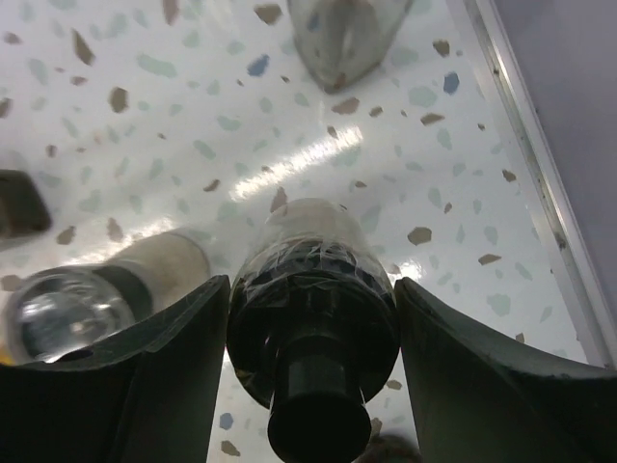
the surface at (285, 288) z distance from camera - 11.5 centimeters.
larger camera distance the surface at (453, 361) or the surface at (464, 183) - The surface at (464, 183).
the surface at (431, 347) vs the surface at (323, 128) closest - The surface at (431, 347).
the surface at (470, 18) distance from lens - 28.9 centimeters.
distance camera to the surface at (228, 437) - 32.4 centimeters.
distance between the surface at (464, 183) and the surface at (323, 128) - 11.8 centimeters.
